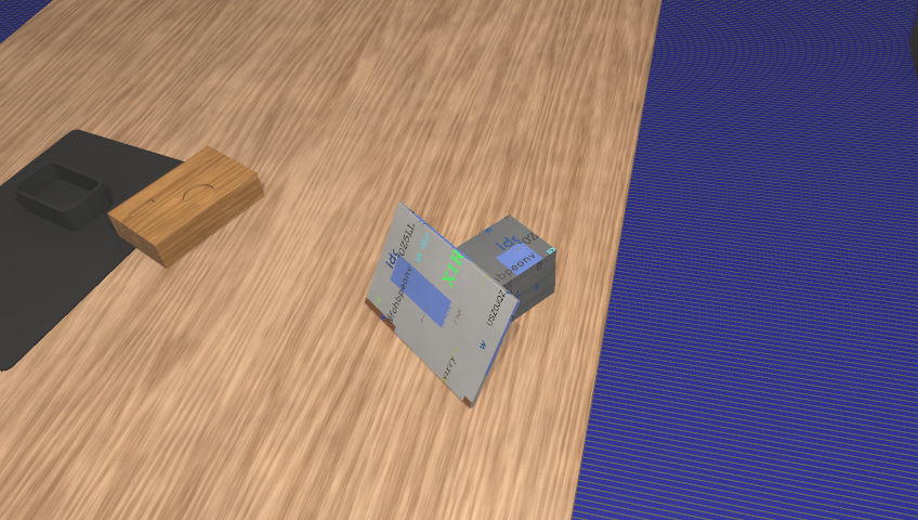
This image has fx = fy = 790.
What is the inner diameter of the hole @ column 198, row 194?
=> About 3.2 centimetres.
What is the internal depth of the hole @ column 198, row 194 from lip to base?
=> About 0.3 centimetres.
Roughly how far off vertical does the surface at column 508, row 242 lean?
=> About 90 degrees.
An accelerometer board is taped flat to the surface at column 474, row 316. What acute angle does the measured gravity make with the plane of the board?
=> About 30 degrees.
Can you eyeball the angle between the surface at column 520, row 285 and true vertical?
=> About 0 degrees.
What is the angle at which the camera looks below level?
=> About 46 degrees.
